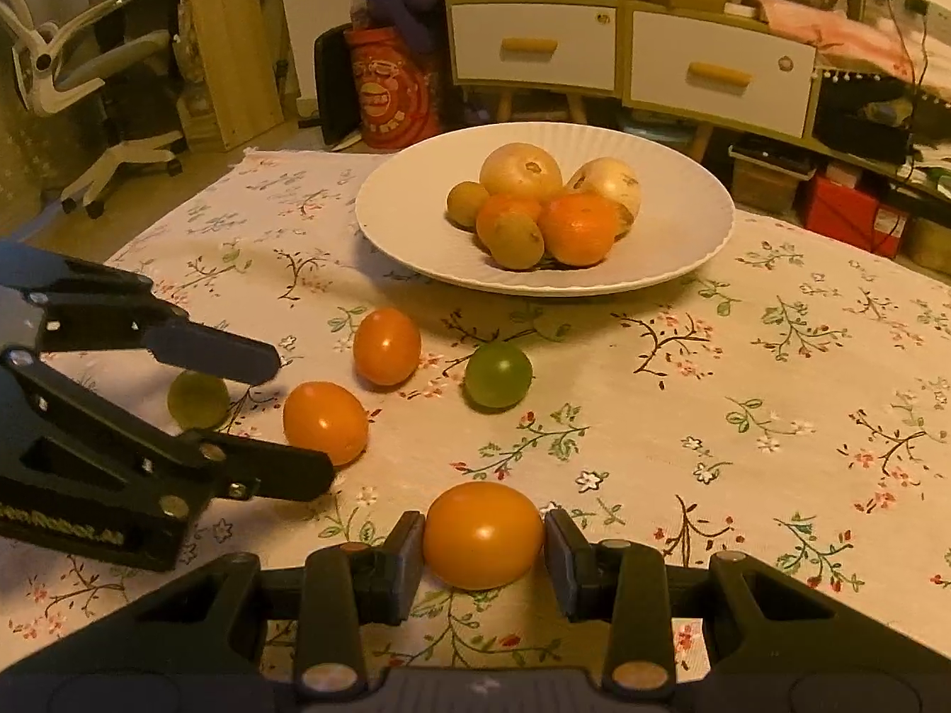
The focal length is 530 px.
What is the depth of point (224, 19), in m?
1.209
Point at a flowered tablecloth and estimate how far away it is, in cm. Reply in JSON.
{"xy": [842, 381], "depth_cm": 20.8}
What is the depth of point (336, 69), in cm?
112.6
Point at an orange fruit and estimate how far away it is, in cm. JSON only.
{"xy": [483, 535], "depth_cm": 13.2}
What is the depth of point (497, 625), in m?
0.150
